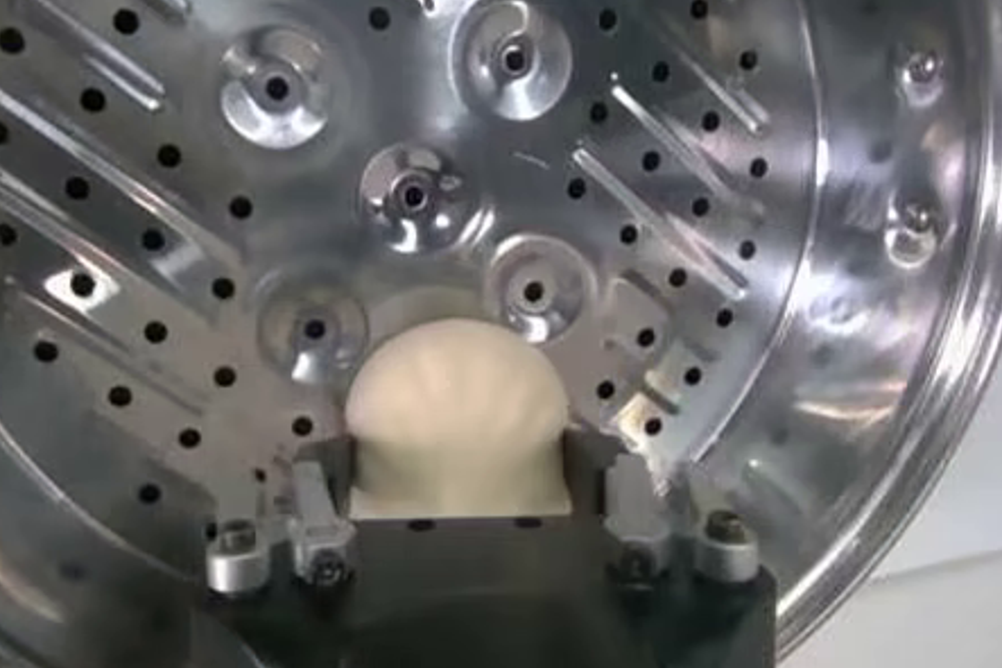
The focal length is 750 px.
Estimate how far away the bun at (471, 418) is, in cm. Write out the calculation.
Physical span ≈ 6.9 cm
Opposite edges: (347, 421), (568, 416)
Span in pixels = sqrt((568 - 347)^2 + (421 - 416)^2) = 221 px
Depth = focal length * physical span / span in pixels = 750 * 6.9 / 221 = 23.4 cm
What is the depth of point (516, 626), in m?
0.132
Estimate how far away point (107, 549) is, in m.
0.215
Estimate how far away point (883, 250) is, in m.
0.230
